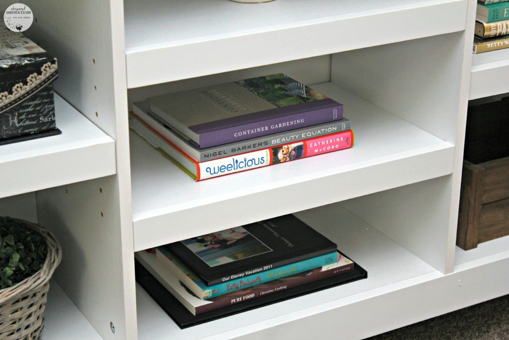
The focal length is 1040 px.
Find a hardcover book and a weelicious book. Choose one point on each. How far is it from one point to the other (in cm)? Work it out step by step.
Hardcover book: pixel (234, 309), depth ~ 134.6 cm
Weelicious book: pixel (245, 157), depth ~ 129.7 cm
Offset across the image ~ 19.5 cm
Depth offset = 134.6 - 129.7 = 4.9 cm
Distance = sqrt(offset across the image**2 + depth offset**2) = sqrt(19.5**2 + 4.9**2) = 20.1 cm
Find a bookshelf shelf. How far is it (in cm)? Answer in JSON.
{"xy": [286, 177], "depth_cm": 128.1}
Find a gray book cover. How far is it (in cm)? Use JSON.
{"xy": [234, 146], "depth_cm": 129.2}
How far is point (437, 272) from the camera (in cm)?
144.1
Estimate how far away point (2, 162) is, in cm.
110.3
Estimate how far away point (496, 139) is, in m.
1.517
